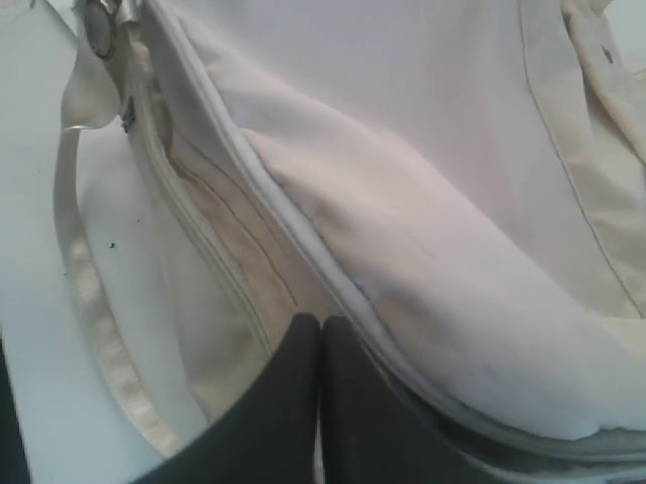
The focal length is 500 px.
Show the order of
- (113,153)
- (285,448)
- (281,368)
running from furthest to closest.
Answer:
(113,153), (281,368), (285,448)

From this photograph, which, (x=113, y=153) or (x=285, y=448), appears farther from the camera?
(x=113, y=153)

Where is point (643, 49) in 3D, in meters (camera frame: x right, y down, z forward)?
(0.292, -0.155, 0.455)

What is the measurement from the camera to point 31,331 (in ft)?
1.050

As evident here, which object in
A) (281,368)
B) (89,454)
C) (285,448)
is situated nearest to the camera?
(285,448)

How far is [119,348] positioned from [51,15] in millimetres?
258

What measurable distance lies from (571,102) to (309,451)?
371 millimetres

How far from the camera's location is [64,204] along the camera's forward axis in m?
0.345

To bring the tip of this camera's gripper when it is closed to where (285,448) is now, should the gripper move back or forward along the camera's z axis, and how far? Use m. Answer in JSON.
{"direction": "back", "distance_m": 0.054}

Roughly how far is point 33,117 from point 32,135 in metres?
0.014

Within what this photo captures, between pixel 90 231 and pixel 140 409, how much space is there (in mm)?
124

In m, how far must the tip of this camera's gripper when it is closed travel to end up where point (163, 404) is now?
0.237

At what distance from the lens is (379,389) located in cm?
8.4

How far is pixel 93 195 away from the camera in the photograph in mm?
351

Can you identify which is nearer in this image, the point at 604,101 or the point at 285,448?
the point at 285,448

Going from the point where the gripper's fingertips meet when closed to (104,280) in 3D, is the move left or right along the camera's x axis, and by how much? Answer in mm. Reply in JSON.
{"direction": "left", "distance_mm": 145}

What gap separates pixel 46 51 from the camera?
0.375 metres

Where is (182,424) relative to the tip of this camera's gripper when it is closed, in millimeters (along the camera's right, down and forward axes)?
(-87, 96, 196)

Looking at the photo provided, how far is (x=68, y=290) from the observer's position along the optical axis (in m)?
0.331

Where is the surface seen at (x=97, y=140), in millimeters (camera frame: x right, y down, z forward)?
(-162, -58, 363)

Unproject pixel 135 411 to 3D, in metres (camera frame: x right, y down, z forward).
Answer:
(-0.115, 0.119, 0.312)

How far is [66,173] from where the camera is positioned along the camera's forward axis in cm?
35.1

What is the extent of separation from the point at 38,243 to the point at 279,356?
0.990ft

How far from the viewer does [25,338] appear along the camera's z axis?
318 millimetres

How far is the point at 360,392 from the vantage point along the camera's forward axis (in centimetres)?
8.3

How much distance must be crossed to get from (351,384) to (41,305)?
30.5 cm

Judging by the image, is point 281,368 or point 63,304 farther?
point 63,304
